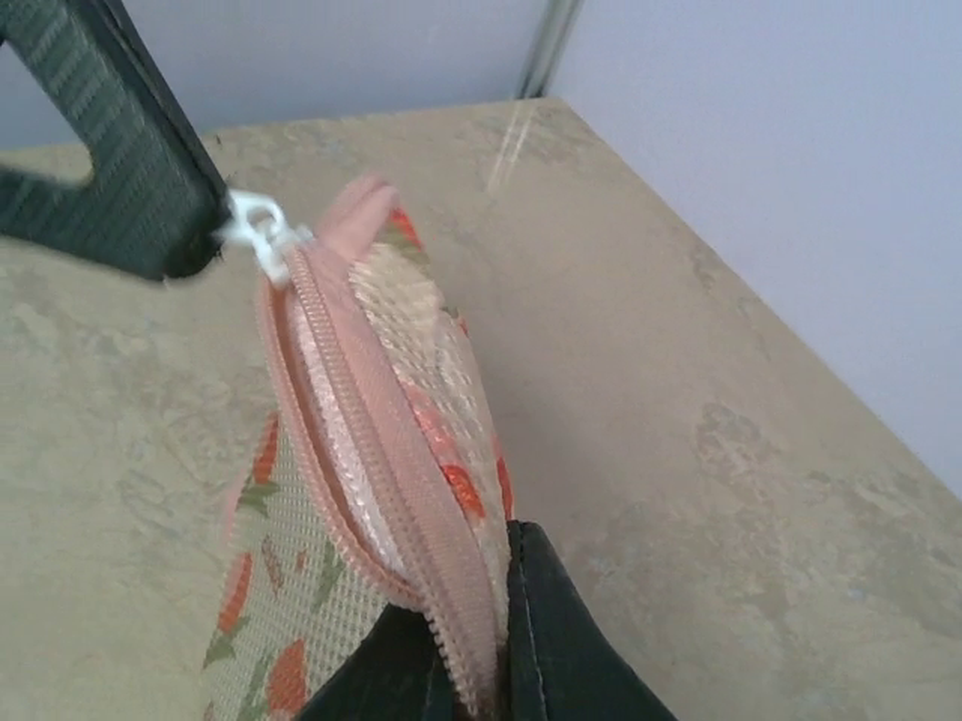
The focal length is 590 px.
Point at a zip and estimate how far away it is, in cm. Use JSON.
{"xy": [448, 589], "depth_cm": 7.0}
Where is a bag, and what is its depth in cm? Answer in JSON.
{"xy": [372, 503], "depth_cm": 7.5}
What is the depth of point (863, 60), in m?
0.491
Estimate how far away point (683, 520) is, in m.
0.436
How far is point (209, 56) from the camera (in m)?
0.529
